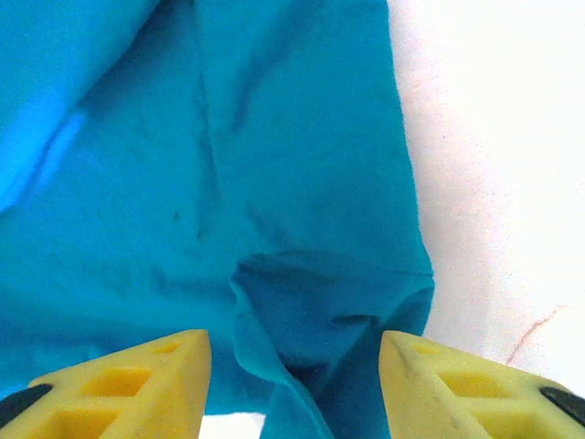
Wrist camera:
<question>Looking at this photo, what's the depth of the point at x=344, y=277?
A: 7.6 centimetres B: 14.4 centimetres C: 27.1 centimetres</question>
<answer>B: 14.4 centimetres</answer>
<question>Would you say the t-shirt at x=311, y=303 is behind the point at x=198, y=376, depth-wise, from the camera's view?
A: Yes B: No</question>
<answer>A: Yes</answer>
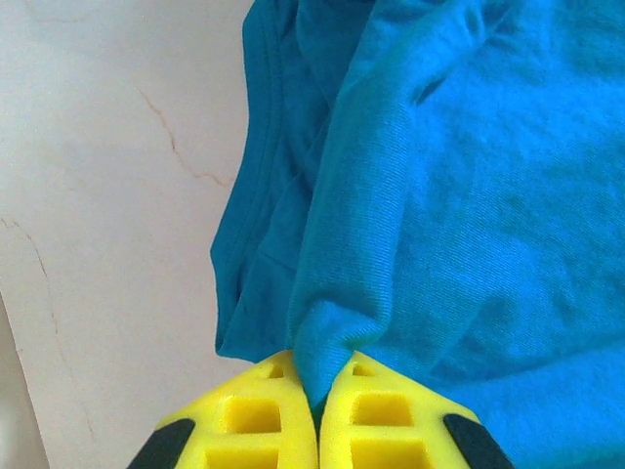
<question>Looking at this photo, what's the depth of the t-shirt at x=469, y=225?
A: 12.2 centimetres B: 4.1 centimetres C: 20.9 centimetres D: 7.1 centimetres</question>
<answer>A: 12.2 centimetres</answer>
<question>Would you say the point at x=214, y=402 is behind the point at x=32, y=117, depth-wise, from the camera's view?
A: No B: Yes</question>
<answer>A: No</answer>
